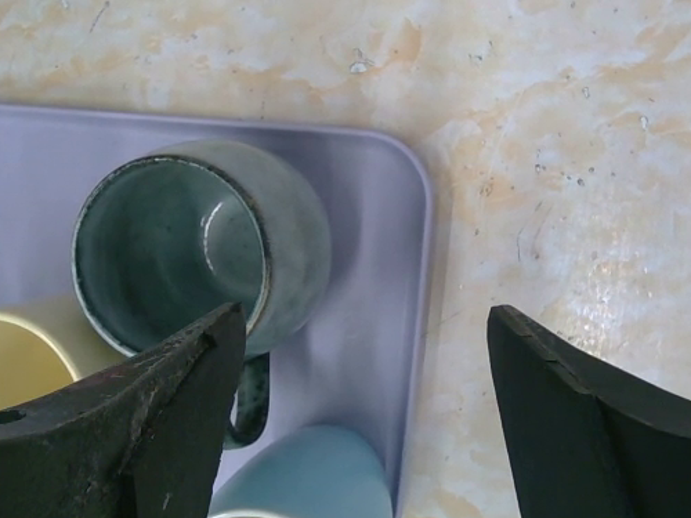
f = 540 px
Q1. What's the depth of the tray located at [368, 185] in this frame?
A1. 10.6 inches

Q2. Less than 7 inches between the lens and the green cup located at [194, 247]? Reply YES or NO.
A2. NO

Q3. Let me know the depth of the spot at pixel [574, 307].
A3. 10.1 inches

Q4. camera-to-spot at pixel [386, 384] minus camera-to-spot at pixel [556, 399]?
A4. 7.2 inches

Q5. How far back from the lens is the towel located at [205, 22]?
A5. can't see any towel

